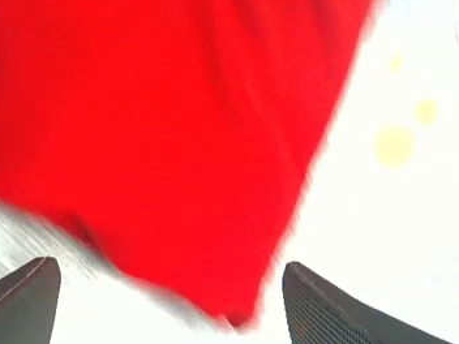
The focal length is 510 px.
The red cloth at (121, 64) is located 13.3 centimetres from the end effector's fingertips.
